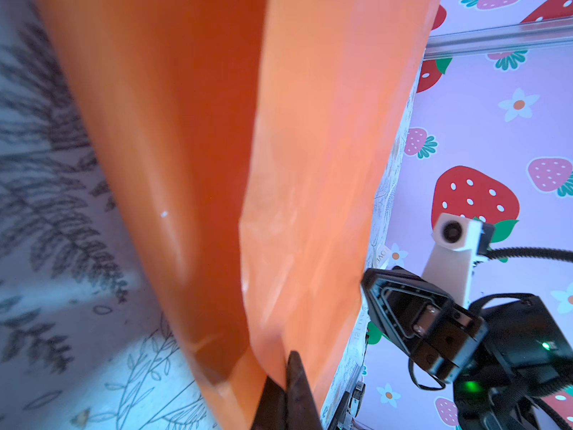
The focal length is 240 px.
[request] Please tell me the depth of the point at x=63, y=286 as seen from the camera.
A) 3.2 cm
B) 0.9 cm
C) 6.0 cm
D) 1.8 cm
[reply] C)
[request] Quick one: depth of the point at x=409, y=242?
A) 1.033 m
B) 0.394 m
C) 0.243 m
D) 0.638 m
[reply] D)
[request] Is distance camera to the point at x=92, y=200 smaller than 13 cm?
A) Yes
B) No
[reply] A)
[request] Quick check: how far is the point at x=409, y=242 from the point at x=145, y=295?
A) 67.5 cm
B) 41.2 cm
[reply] A)
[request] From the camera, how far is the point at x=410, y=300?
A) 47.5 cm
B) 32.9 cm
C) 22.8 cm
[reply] C)
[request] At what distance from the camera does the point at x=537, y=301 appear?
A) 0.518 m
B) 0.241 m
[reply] B)
